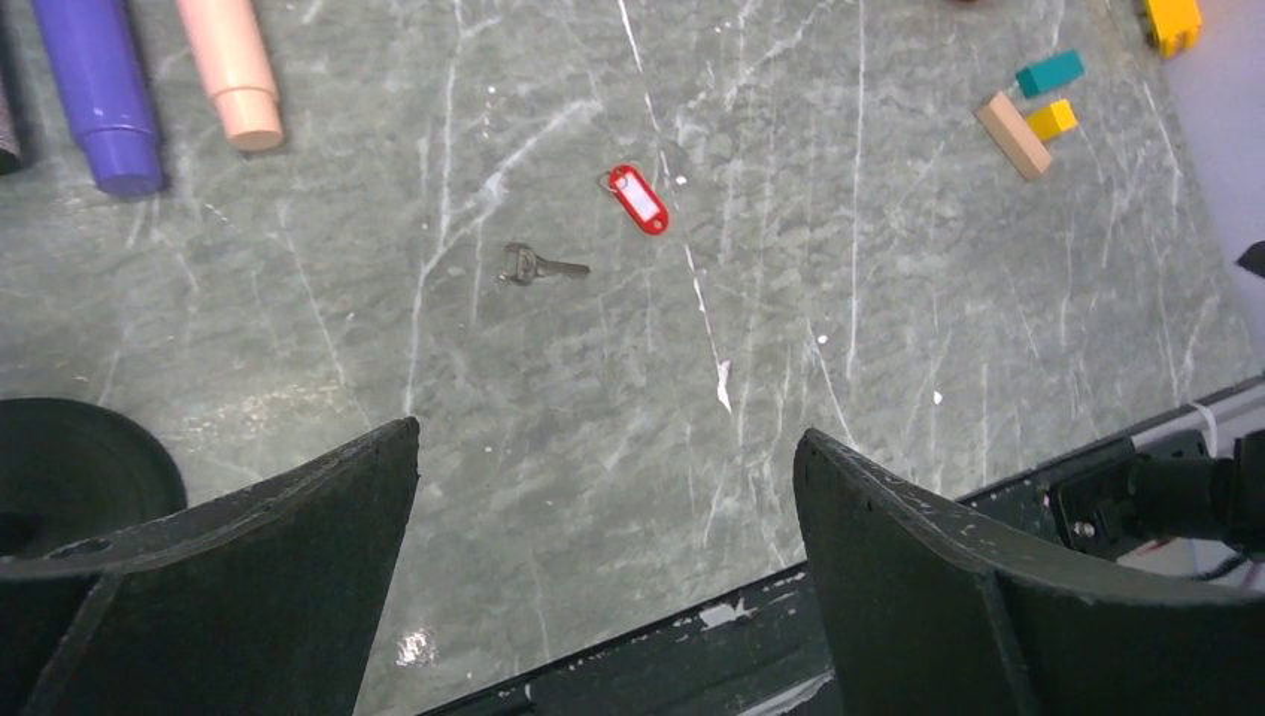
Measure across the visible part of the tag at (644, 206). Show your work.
True size ≈ 4.9 cm
Edges: (614, 168), (663, 230)
Apparent size = √((663 − 614)² + (230 − 168)²) = 79 px
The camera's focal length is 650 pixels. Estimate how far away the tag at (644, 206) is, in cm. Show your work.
Distance = focal length × true size / apparent size = 650 × 4.9 / 79 = 40.3 cm
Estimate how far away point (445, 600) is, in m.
0.33
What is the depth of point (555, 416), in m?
0.36
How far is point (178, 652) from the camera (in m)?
0.07
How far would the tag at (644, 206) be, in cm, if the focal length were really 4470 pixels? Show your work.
Distance = focal length × true size / apparent size = 4470 × 4.9 / 79 = 277.3 cm
